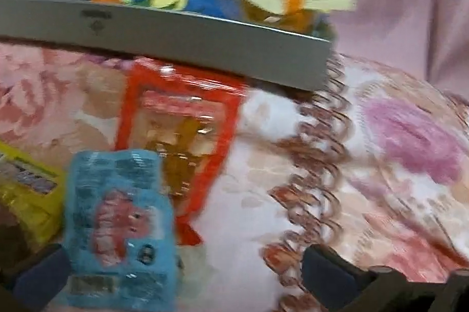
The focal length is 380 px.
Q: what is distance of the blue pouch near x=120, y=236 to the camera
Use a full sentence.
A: The distance between the lens and the blue pouch near x=120, y=236 is 19.3 cm.
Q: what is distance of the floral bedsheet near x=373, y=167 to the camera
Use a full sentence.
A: The distance between the lens and the floral bedsheet near x=373, y=167 is 24.1 cm.
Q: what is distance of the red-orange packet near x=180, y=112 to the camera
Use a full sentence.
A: The distance between the lens and the red-orange packet near x=180, y=112 is 25.3 cm.
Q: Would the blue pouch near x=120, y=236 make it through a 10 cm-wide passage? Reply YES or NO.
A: YES
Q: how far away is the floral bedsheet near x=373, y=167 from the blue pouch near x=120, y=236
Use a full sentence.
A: The distance from the blue pouch near x=120, y=236 to the floral bedsheet near x=373, y=167 is 17.5 cm.
